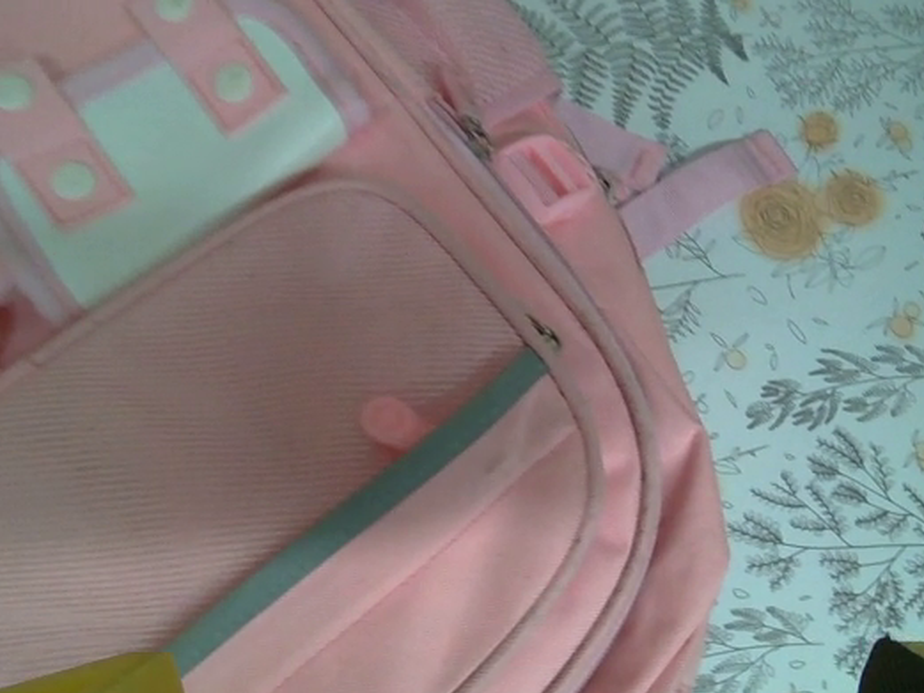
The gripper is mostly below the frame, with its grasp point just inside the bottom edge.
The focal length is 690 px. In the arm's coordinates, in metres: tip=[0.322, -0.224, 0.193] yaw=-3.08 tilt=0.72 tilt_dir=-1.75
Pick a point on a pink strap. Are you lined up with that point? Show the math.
Pink strap: pixel (694, 190)
Where the gripper would land, going straight down: (449, 639)
Error right in the picture ≈ 0.118 m
Error up in the picture ≈ 0.194 m
Picture right, in the arm's axes = (cos(yaw), sin(yaw)) = (cos(-3.08), sin(-3.08)) = (-0.998, -0.062)
Picture up, in the arm's axes = (-sin(yaw), cos(yaw)) = (0.062, -0.998)
Move = error right × picture right + error up × picture up = 0.118 × (-0.998, -0.062) + 0.194 × (0.062, -0.998) = (-0.106, -0.201) m
Target = tip + move = (0.322, -0.224) + (-0.106, -0.201) = (0.216, -0.425) m
Distance to move = √((-0.106)² + (-0.201)²) = 0.227 m
Lined up (within 0.02 m)? 0.227 ≥ 0.02, so no
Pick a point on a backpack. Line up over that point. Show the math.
Backpack: pixel (316, 408)
Where the gripper would land, going straight down: (449, 639)
Error right in the picture ≈ -0.039 m
Error up in the picture ≈ 0.066 m
Picture right, in the arm's axes = (cos(yaw), sin(yaw)) = (cos(-3.08), sin(-3.08)) = (-0.998, -0.062)
Picture up, in the arm's axes = (-sin(yaw), cos(yaw)) = (0.062, -0.998)
Move = error right × picture right + error up × picture up = -0.039 × (-0.998, -0.062) + 0.066 × (0.062, -0.998) = (0.043, -0.063) m
Target = tip + move = (0.322, -0.224) + (0.043, -0.063) = (0.365, -0.287) m
Distance to move = √(0.043² + (-0.063)²) = 0.076 m
Lined up before moving (within 0.02 m)? 0.076 ≥ 0.02, so no
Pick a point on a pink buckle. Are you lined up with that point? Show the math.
Pink buckle: pixel (36, 128)
Where the gripper would land, going straight down: (449, 639)
Error right in the picture ≈ -0.129 m
Error up in the picture ≈ 0.153 m
Picture right, in the arm's axes = (cos(yaw), sin(yaw)) = (cos(-3.08), sin(-3.08)) = (-0.998, -0.062)
Picture up, in the arm's axes = (-sin(yaw), cos(yaw)) = (0.062, -0.998)
Move = error right × picture right + error up × picture up = -0.129 × (-0.998, -0.062) + 0.153 × (0.062, -0.998) = (0.138, -0.145) m
Target = tip + move = (0.322, -0.224) + (0.138, -0.145) = (0.460, -0.369) m
Distance to move = √(0.138² + (-0.145)²) = 0.200 m
Lined up (within 0.02 m)? 0.200 ≥ 0.02, so no
